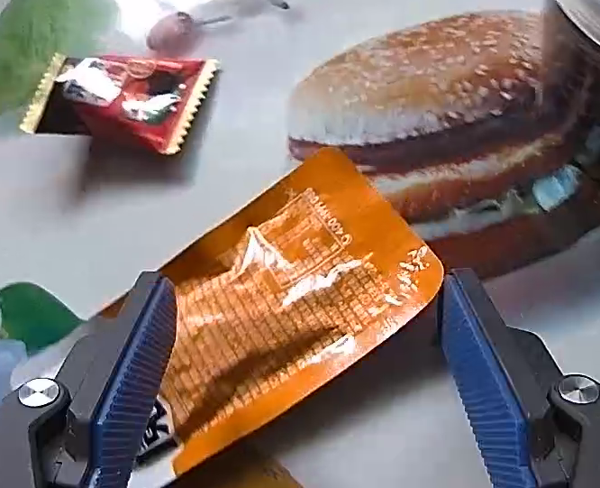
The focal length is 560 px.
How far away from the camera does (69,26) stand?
0.215m

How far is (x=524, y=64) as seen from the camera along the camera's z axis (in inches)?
5.61

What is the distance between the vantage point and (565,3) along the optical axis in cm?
8.9

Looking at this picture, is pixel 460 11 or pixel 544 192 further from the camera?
pixel 460 11

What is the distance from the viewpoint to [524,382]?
3.24 inches

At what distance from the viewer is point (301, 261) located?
136mm

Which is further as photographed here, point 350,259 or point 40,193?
point 40,193

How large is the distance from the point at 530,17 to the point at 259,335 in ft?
0.393

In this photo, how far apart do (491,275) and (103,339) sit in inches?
3.43

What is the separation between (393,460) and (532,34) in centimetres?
12.3

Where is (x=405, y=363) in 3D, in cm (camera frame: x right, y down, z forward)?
(2.4, 2.9, 12.7)

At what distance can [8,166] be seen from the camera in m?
0.195

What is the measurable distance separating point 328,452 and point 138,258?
78mm

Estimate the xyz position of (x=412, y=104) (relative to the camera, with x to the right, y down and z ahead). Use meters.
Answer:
(0.032, -0.039, 0.150)

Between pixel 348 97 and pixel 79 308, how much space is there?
0.103m

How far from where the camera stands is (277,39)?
0.570ft

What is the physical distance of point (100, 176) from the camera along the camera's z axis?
0.581 ft

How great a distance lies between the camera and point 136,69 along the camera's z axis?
0.575 ft

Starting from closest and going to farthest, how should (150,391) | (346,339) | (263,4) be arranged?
(150,391)
(346,339)
(263,4)

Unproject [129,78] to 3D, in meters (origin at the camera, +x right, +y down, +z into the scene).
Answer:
(-0.057, -0.054, 0.173)

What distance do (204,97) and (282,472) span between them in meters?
0.116

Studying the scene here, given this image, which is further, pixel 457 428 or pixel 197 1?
pixel 197 1

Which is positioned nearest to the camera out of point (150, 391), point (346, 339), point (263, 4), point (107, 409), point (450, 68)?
point (107, 409)
